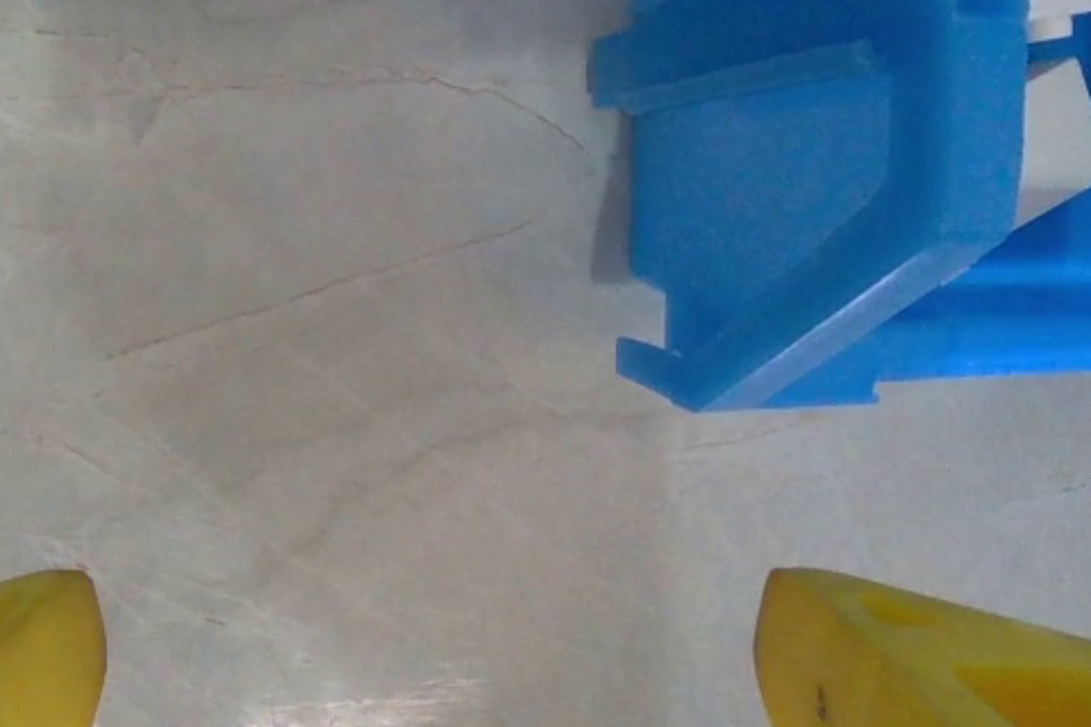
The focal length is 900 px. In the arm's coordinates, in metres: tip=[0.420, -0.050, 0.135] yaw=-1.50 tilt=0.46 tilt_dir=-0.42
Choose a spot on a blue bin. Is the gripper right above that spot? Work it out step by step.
Blue bin: at (821, 119)
Spot straight below the gripper: (312, 410)
Error right in the image ~ 0.065 m
Error up in the image ~ 0.056 m
Image right, in the arm's axes = (cos(yaw), sin(yaw)) = (cos(-1.50), sin(-1.50)) = (0.071, -0.997)
Image up, in the arm's axes = (-sin(yaw), cos(yaw)) = (0.997, 0.071)
Move = error right * image right + error up * image up = 0.065 * (0.071, -0.997) + 0.056 * (0.997, 0.071) = (0.060, -0.061) m
New position = tip + move = (0.420, -0.050) + (0.060, -0.061) = (0.480, -0.111) m
Length of the move = sqrt(0.060**2 + (-0.061)**2) = 0.086 m
Lined up (within 0.02 m)? 0.086 >= 0.02, so no
